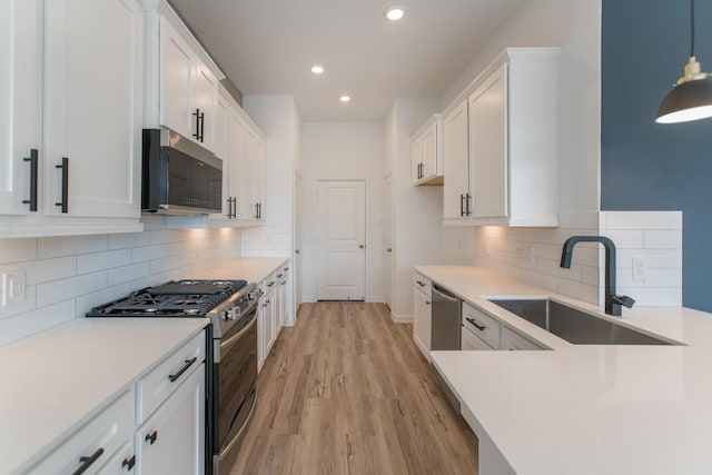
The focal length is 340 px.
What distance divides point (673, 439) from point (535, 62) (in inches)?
84.7

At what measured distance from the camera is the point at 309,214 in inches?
228

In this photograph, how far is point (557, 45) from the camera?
2.16 m

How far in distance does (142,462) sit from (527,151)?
95.2 inches

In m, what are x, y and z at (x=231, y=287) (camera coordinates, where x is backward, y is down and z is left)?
(-2.18, 0.32, 0.78)

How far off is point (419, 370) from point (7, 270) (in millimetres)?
2832

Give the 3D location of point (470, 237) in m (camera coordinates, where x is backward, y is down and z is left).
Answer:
(-3.68, 0.00, -1.22)

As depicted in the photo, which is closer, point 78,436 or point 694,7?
point 78,436

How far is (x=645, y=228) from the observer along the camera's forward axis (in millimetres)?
1783

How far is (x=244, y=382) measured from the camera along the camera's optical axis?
2043 millimetres

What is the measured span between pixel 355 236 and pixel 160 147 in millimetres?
4356

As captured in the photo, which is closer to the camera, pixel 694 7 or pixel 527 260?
pixel 694 7

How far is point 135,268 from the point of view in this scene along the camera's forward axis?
204 centimetres

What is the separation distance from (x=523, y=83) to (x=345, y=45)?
173 cm

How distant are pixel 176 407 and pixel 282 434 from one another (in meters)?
1.05

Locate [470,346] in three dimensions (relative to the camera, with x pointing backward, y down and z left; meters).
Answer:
(-2.11, 0.67, -0.70)

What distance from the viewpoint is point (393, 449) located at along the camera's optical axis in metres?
2.04

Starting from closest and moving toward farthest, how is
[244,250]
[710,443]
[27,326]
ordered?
1. [710,443]
2. [27,326]
3. [244,250]

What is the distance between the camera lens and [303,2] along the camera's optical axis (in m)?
2.58

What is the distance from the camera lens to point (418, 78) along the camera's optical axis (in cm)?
395

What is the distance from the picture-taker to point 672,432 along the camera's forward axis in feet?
2.27

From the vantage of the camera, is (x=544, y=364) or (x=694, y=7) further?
(x=694, y=7)

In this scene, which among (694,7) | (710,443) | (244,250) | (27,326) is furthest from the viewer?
(244,250)
